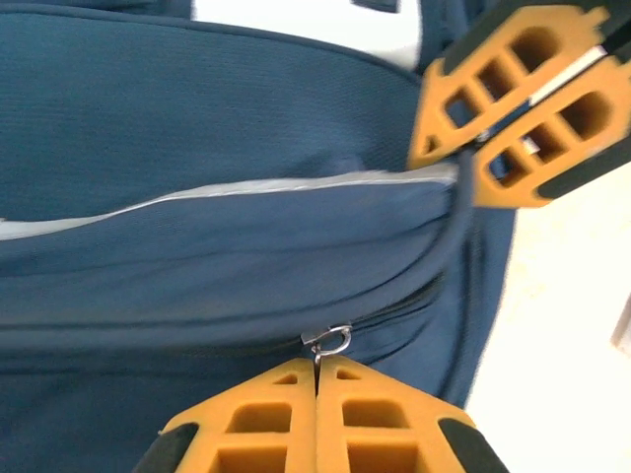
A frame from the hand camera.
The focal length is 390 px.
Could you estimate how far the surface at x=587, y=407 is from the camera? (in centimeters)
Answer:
22.7
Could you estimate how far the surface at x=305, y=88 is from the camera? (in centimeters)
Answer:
16.5
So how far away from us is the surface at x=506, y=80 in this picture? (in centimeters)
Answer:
11.2
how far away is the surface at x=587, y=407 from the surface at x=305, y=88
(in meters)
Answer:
0.243
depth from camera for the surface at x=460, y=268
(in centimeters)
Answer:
17.7
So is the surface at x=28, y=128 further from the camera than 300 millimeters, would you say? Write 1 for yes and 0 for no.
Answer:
0
